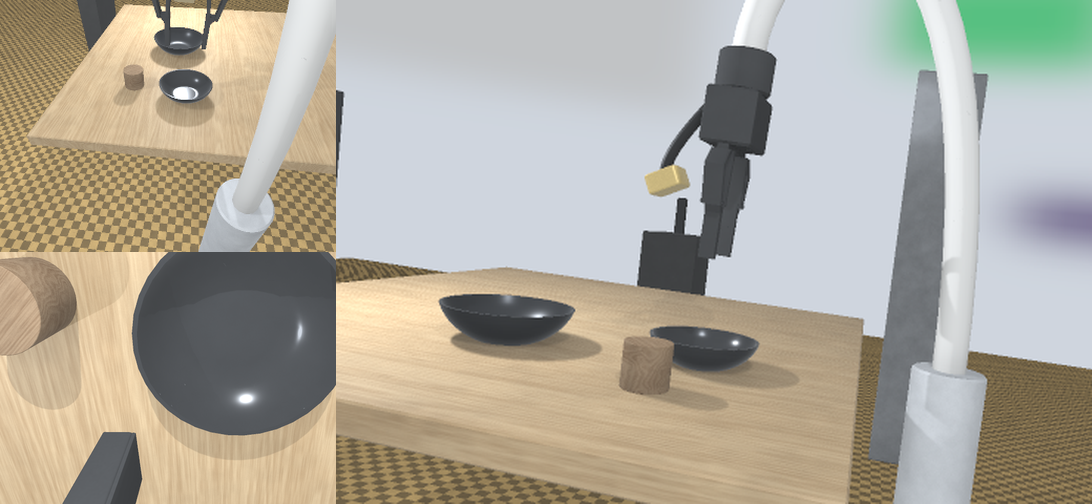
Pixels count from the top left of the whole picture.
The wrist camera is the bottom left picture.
(1) Operator check: the cylinder near column 22, row 303 left or right of TCP?
Solution: left
(2) Robot, how far are your fingertips from the bowl near column 243, row 336? (in inches) No need to be exact. Say it as you would aloud.
Solution: five inches
(3) How far above or below the gripper's pointing line does the cylinder near column 22, row 303 sit in the in-hand camera? (in inches) No need to be exact. Say it as you would aloud.
Solution: one inch up
(4) camera to the cylinder near column 22, row 303 distance pls
(in inches) No need to be exact. Say it as you would aloud.
Solution: six inches
